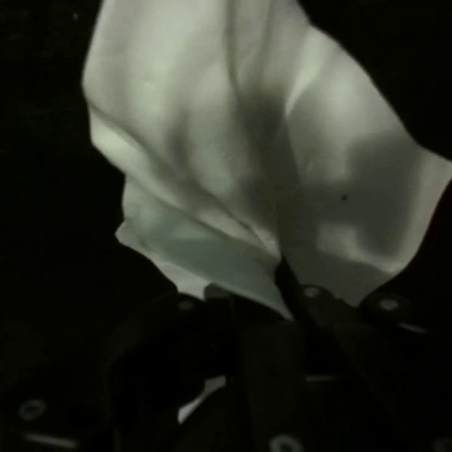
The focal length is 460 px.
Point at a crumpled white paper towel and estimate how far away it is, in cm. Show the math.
Location: (196, 126)
Edges: (135, 251), (341, 47)
Size in pixels = sqrt((341 - 135)**2 + (251 - 47)**2) = 290 px
Actual size ~ 9.8 cm
Depth = focal length * actual size / size in pixels = 460 * 9.8 / 290 = 15.5 cm
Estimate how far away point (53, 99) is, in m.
0.160
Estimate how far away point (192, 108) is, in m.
0.146
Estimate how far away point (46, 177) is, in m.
0.176
